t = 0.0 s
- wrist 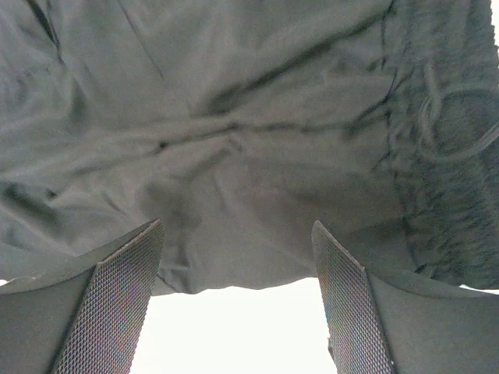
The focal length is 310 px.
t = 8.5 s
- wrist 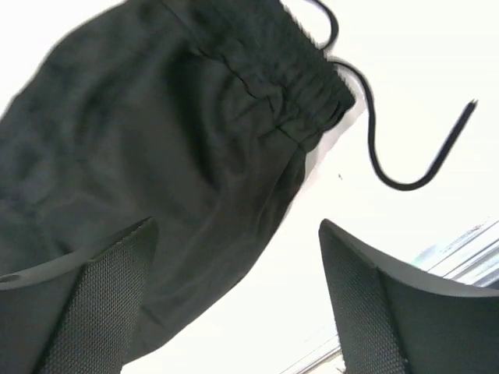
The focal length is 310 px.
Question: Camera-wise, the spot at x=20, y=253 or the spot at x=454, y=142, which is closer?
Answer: The spot at x=454, y=142, by the look of it.

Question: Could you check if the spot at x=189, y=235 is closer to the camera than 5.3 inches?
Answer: No.

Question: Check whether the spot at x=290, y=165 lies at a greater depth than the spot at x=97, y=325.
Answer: Yes.

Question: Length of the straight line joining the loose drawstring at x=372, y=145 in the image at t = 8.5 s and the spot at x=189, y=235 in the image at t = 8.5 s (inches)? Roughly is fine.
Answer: About 6 inches apart.

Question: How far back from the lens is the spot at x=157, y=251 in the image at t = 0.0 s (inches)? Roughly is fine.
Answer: It's 6 inches away.

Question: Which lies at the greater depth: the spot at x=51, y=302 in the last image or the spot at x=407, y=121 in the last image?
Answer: I'd go with the spot at x=407, y=121 in the last image.

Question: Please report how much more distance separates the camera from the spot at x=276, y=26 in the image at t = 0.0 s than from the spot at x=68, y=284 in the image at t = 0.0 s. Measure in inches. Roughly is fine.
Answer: The spot at x=276, y=26 in the image at t = 0.0 s is farther by 4 inches.

